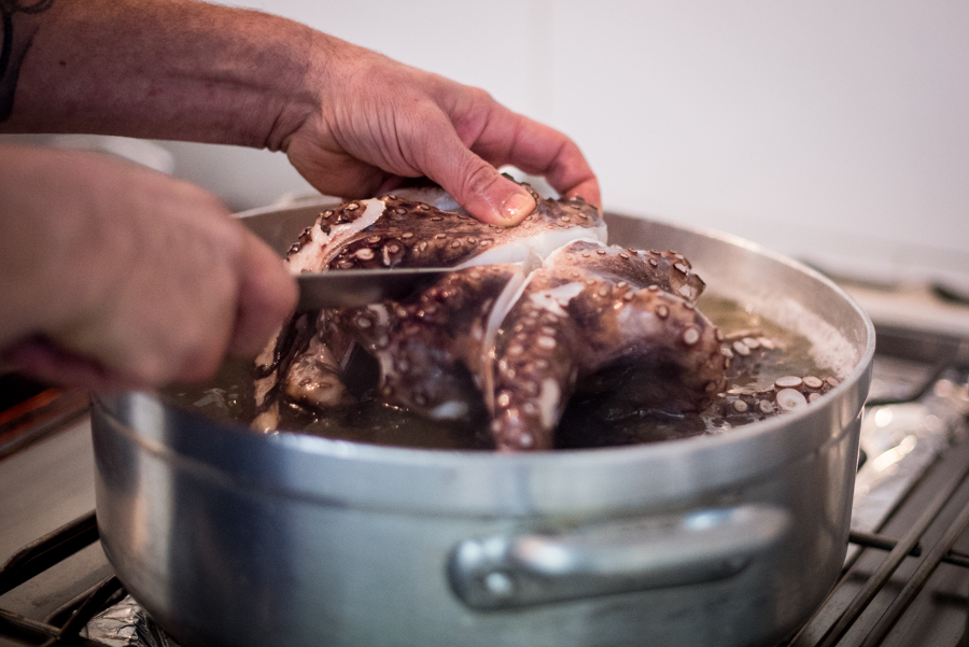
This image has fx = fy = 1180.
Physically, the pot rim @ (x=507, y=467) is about 13.3 inches in length.
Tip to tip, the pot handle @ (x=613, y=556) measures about 5.9 inches.
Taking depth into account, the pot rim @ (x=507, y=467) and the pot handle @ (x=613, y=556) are 2.3 inches apart.
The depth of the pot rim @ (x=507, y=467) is 20.2 inches.
